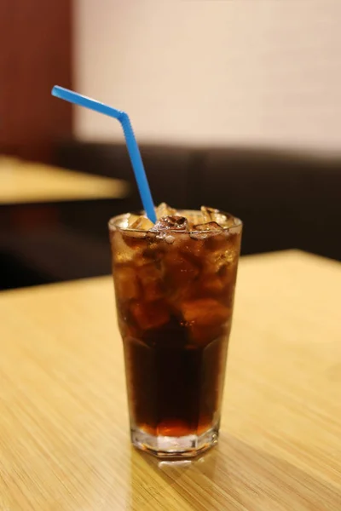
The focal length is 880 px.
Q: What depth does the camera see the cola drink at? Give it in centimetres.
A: around 56.3 cm
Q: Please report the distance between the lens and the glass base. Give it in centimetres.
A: around 57.0 cm
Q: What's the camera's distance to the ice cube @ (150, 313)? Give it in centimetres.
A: around 56.3 cm
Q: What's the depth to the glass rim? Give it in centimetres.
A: around 54.5 cm
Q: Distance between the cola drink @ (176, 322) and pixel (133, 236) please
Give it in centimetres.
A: around 6.2 cm
